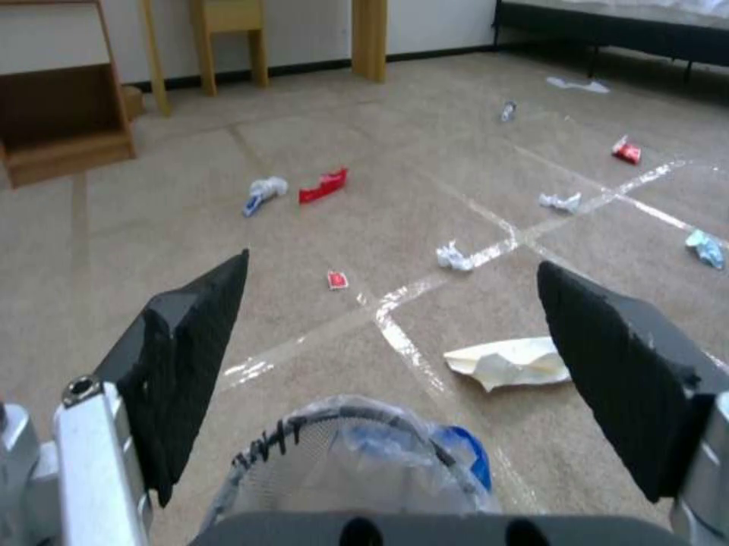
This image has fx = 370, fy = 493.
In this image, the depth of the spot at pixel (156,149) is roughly 156 centimeters.
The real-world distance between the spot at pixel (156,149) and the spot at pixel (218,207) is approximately 57 centimeters.
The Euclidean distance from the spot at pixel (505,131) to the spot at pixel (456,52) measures 172 centimeters.
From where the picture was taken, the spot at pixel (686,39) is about 236 centimeters away.
